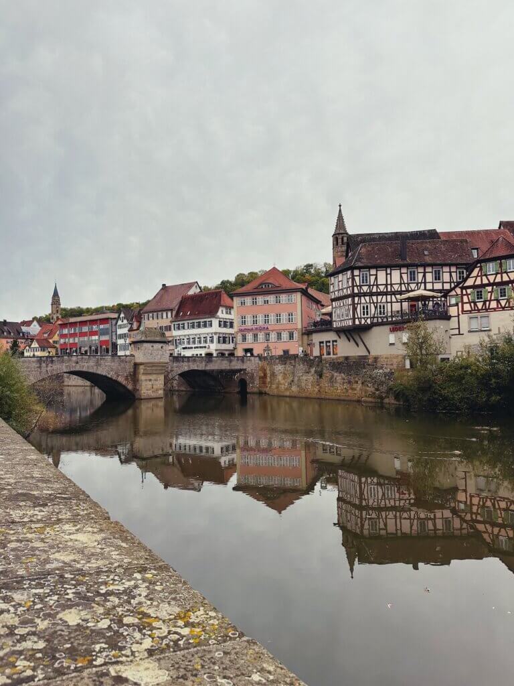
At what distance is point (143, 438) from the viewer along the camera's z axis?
77.7 feet

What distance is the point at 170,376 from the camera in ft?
158

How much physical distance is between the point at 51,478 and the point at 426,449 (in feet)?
49.9

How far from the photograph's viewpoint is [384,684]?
5289 mm

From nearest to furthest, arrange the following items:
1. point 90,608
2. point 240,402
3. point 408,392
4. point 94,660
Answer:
point 94,660 → point 90,608 → point 408,392 → point 240,402

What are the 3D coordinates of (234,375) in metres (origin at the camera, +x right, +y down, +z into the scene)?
(-2.25, 3.26, 52.38)

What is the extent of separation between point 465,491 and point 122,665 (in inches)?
495

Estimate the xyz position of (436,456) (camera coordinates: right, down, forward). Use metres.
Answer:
(5.98, 3.77, 17.36)

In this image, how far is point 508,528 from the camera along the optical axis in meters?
10.2

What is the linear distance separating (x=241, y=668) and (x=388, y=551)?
7.76 metres

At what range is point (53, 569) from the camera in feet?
10.6

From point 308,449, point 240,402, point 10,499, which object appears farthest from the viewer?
point 240,402

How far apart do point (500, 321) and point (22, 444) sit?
31.8 meters

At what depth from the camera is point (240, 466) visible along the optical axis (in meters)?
16.9

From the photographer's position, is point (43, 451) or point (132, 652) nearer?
point (132, 652)

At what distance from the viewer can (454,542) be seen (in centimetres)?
951

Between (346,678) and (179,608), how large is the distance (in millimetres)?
3655

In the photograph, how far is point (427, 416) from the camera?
28.8 m

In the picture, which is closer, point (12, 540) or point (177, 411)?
point (12, 540)

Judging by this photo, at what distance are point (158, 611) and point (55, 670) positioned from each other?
0.70 m

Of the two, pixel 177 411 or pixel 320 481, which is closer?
pixel 320 481

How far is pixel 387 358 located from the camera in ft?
124

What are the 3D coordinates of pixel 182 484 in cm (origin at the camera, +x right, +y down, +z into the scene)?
(-211, 399, 1477)
